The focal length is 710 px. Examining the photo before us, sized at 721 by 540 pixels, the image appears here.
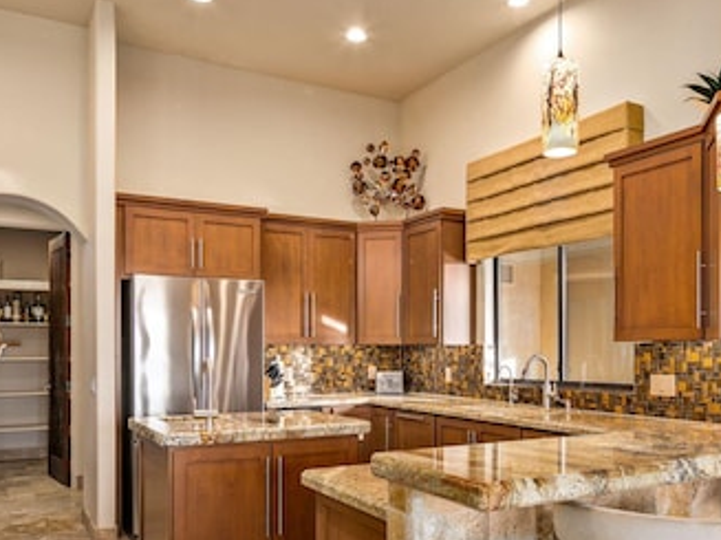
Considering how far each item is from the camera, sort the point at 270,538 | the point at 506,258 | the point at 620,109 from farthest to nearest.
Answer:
the point at 506,258, the point at 620,109, the point at 270,538

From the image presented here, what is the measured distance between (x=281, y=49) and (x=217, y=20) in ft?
1.99

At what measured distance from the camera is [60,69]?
555 cm

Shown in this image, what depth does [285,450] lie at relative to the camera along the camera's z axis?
3316mm

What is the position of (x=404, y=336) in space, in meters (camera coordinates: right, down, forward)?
(0.38, 0.57, 5.90)

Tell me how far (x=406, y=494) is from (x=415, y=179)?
5138mm

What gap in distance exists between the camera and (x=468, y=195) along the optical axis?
220 inches

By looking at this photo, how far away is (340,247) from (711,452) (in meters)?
4.56

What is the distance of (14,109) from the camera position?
539 centimetres

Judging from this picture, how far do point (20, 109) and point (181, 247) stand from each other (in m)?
1.49

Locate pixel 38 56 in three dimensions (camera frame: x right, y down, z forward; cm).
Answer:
(-231, -152, 551)

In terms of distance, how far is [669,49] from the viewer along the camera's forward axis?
4.12m

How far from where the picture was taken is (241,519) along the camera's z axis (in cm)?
321

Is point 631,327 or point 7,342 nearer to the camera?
point 631,327

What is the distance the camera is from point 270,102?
250 inches

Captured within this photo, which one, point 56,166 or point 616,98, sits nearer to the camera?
point 616,98

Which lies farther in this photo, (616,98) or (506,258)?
(506,258)

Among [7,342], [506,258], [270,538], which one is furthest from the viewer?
[7,342]

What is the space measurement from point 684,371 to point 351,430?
1.88 metres

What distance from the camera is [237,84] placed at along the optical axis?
6237 millimetres

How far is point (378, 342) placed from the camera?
5983 millimetres

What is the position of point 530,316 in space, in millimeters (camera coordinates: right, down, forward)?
(1256, 347, 5112)

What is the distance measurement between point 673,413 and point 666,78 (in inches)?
76.1
